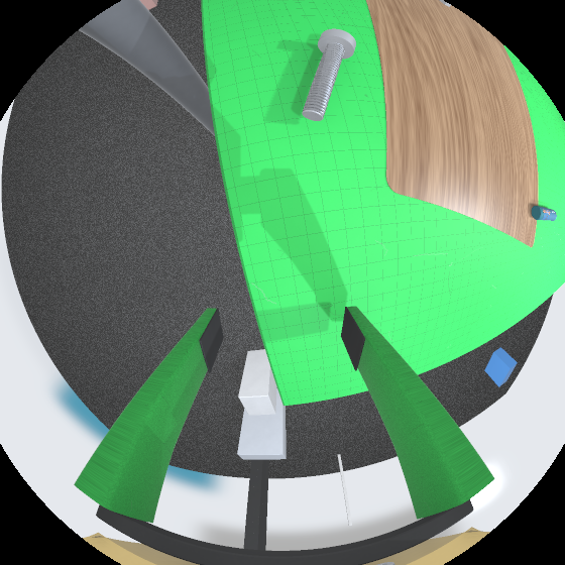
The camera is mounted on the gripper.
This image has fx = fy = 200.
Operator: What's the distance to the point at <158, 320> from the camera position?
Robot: About 118.9 centimetres.
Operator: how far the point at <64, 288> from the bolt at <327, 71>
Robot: About 235.6 centimetres apart.
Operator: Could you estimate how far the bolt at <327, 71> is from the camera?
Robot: About 6.4 centimetres from the camera.
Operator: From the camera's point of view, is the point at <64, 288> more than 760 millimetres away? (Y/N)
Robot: Y
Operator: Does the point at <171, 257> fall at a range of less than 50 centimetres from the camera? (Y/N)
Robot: N
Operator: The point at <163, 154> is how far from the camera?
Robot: 81.9 centimetres or so.
